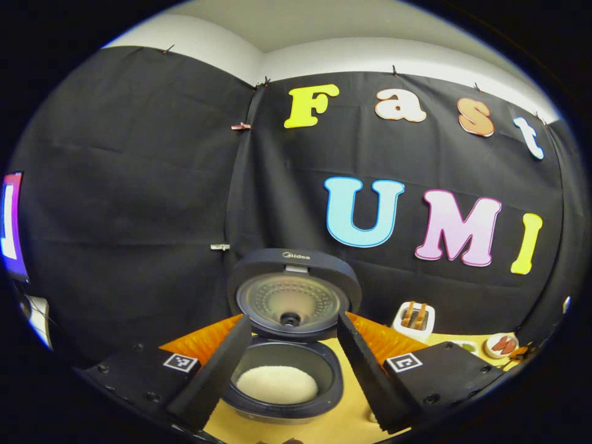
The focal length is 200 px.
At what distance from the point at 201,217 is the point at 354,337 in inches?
35.44

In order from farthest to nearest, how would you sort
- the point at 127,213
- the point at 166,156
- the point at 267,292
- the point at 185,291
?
the point at 185,291 → the point at 166,156 → the point at 127,213 → the point at 267,292

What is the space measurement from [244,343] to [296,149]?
0.931m

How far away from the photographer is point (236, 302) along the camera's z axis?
0.325 meters

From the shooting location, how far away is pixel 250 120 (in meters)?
1.008

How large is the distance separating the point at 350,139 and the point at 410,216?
45.4 centimetres

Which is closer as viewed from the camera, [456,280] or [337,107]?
[456,280]

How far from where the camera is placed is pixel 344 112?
79.5 cm

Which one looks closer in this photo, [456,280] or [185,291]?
[456,280]

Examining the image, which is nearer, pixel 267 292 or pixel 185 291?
pixel 267 292

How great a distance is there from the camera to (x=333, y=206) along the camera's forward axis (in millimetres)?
804

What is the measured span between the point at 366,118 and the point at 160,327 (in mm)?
1460

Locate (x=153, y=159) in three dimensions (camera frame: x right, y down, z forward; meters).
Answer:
(-0.573, -0.291, 0.607)

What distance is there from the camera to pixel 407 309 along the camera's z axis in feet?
1.498

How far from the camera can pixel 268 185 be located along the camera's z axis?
92.6cm

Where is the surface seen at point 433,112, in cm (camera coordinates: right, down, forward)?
(61.1, -55.5, 57.6)

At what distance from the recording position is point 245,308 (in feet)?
1.100

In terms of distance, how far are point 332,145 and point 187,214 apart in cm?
73.7

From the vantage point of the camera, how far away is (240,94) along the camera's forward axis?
36.77 inches

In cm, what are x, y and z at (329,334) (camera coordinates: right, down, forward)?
(6.9, 25.9, 33.5)

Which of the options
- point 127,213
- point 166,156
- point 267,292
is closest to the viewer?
point 267,292

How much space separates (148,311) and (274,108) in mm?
1363

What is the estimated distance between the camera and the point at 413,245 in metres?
0.651
